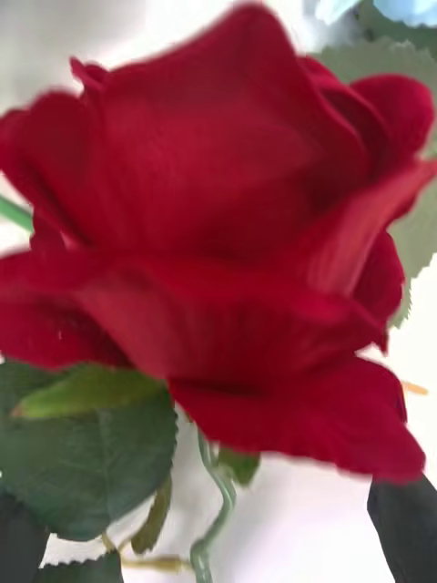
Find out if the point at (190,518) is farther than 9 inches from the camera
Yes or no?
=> no
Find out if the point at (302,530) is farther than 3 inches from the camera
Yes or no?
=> yes
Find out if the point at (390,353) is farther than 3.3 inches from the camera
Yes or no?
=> yes
